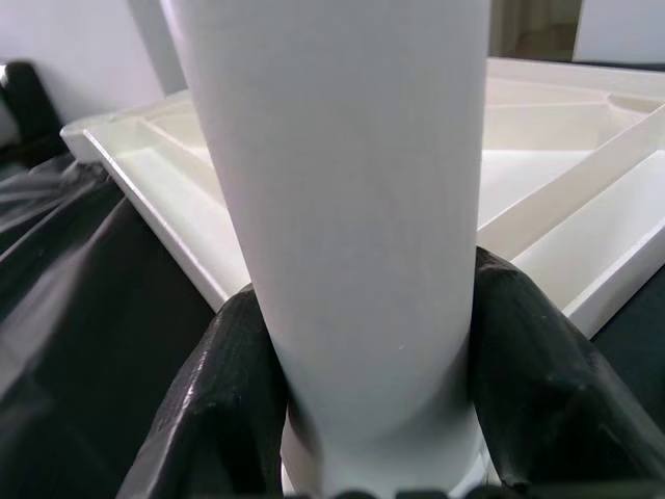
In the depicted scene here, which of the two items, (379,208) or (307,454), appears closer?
(379,208)

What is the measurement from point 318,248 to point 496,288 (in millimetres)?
32

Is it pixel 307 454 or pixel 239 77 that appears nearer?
pixel 239 77

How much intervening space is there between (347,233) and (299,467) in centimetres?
5.3

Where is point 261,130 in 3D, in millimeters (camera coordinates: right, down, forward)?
(-9, -15, 54)

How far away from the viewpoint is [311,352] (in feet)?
0.209

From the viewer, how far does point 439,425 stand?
73 mm

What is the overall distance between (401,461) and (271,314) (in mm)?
36

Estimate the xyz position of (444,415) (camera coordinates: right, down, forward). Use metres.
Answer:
(0.019, 0.029, 0.072)

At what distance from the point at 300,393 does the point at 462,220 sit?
3.8cm

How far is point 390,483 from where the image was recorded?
0.252ft

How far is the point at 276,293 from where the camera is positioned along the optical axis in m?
0.062

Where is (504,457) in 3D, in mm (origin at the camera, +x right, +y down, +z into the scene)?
(27, 33, 65)

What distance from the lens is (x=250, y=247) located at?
6.1 centimetres

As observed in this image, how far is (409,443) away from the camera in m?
0.072

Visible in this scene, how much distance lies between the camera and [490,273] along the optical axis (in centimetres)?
7.3

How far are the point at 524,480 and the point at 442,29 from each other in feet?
0.210

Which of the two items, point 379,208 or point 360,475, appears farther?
point 360,475

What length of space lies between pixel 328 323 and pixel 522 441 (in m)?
0.033

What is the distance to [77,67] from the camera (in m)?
0.812

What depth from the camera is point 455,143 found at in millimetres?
56
